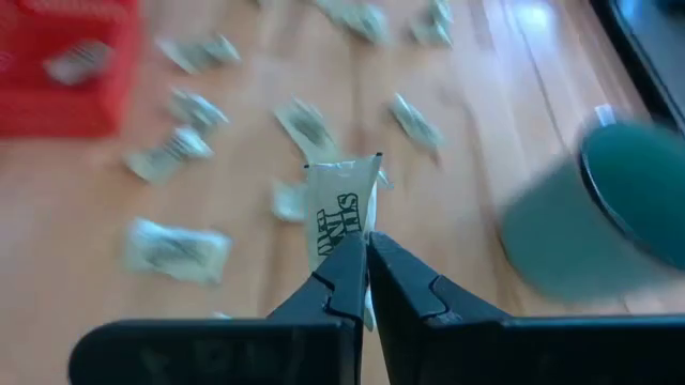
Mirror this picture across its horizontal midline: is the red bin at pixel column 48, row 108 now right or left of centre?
left
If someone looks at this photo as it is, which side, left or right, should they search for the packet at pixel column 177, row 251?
left
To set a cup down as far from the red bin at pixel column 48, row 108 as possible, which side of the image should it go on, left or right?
right
